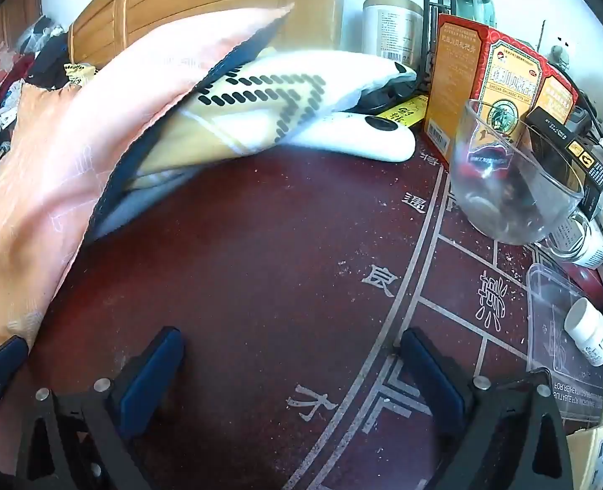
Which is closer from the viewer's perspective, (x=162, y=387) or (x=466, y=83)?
(x=162, y=387)

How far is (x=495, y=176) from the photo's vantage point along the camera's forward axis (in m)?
0.120

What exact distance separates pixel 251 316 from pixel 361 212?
9.3 cm

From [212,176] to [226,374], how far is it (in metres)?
0.136

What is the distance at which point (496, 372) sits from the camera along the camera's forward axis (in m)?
0.092

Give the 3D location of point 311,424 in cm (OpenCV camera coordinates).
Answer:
(0.4, 6.8, 8.1)

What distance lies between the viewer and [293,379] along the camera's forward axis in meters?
0.093

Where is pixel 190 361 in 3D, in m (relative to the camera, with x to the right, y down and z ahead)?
(-0.047, 0.049, 0.094)

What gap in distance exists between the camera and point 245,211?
0.503 ft

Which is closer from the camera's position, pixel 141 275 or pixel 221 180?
pixel 141 275

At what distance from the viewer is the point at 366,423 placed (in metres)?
0.081

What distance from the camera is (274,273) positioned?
0.127m

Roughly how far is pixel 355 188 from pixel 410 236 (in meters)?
0.052

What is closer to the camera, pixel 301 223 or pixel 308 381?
pixel 308 381

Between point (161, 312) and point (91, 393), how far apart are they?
0.064 m

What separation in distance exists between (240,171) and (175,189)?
1.93 inches

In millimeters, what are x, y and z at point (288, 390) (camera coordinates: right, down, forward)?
(-5, 58, 90)

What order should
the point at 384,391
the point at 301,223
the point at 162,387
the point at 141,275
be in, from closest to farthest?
the point at 162,387 → the point at 384,391 → the point at 141,275 → the point at 301,223

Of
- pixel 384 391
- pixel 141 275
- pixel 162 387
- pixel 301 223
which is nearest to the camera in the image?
pixel 162 387

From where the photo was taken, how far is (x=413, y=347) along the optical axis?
0.087 meters

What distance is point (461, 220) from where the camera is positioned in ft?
0.534

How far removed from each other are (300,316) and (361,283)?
3.5 centimetres

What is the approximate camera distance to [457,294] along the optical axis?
12.3 centimetres
